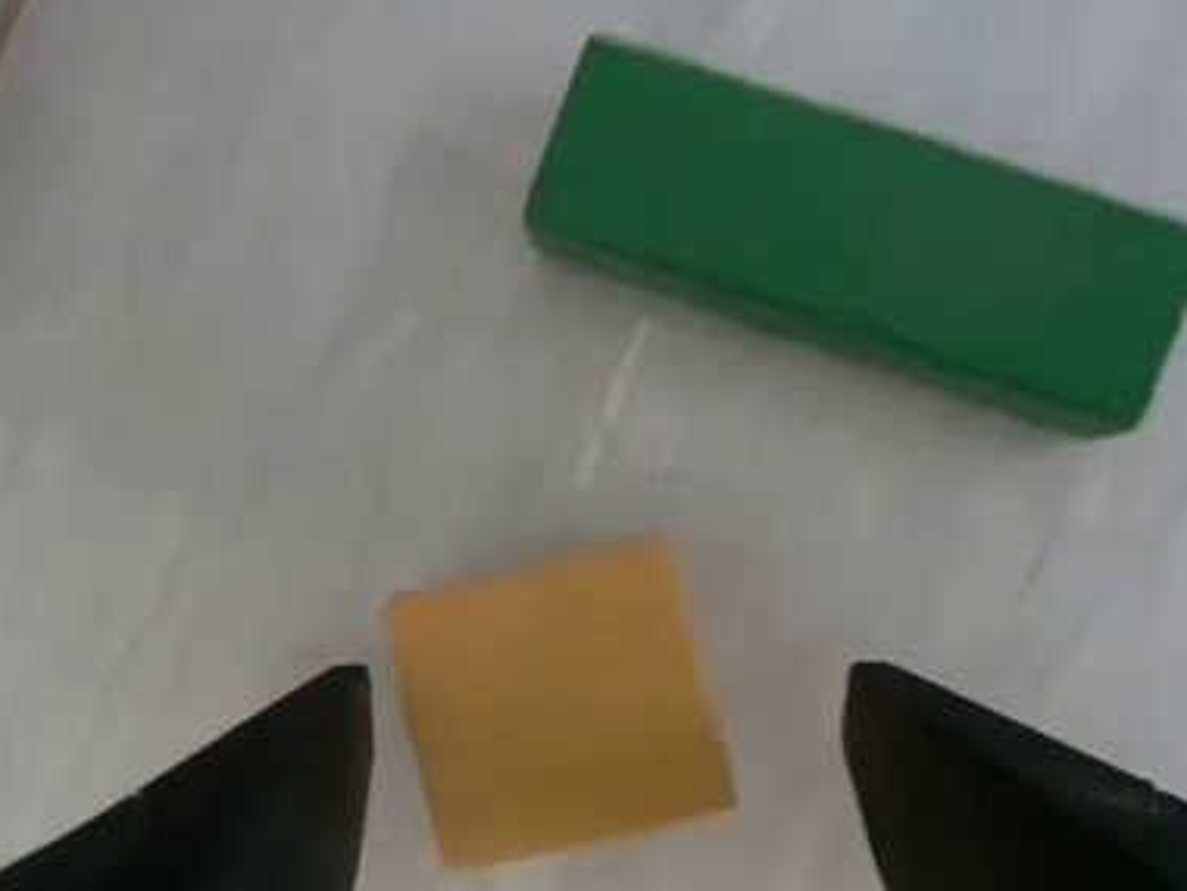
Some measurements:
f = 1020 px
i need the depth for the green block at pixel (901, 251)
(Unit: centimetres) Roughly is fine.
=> Looks like 11 centimetres.
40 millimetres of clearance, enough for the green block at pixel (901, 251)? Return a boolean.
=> True
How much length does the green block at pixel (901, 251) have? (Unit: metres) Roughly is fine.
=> Around 0.07 metres long.
